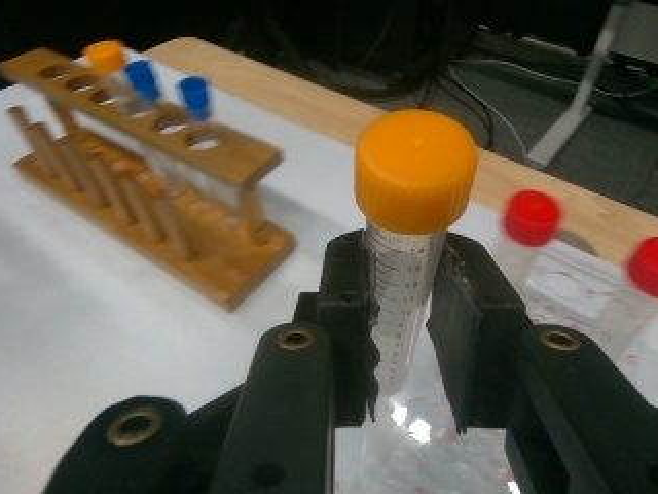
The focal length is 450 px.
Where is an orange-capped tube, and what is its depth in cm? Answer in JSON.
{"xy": [416, 153], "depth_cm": 6.5}
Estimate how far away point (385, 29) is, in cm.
142.3
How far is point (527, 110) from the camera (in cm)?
159.0
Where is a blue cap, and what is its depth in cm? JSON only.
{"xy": [138, 68], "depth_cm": 24.7}
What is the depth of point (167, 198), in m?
0.252
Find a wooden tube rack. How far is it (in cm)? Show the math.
Location: (210, 237)
Edge pixels: (1, 64), (288, 252)
Size in pixels = √((288 − 1)² + (252 − 64)²) = 343 px
True size ≈ 25.2 cm
Depth = focal length × true size ÷ size in pixels = 450 × 25.2 ÷ 343 = 33.1 cm
